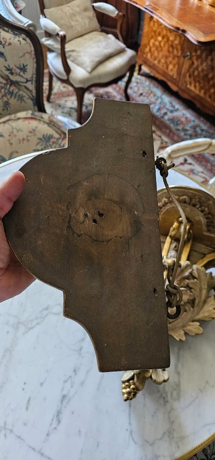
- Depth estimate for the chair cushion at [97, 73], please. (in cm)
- Its depth is about 306.3cm.
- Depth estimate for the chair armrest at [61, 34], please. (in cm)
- Its depth is about 293.1cm.
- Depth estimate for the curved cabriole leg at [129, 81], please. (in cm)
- Its depth is about 342.0cm.
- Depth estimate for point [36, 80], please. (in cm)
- Its depth is about 243.0cm.
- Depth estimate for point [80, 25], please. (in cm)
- Its depth is about 328.9cm.
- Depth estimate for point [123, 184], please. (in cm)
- Its depth is about 149.3cm.
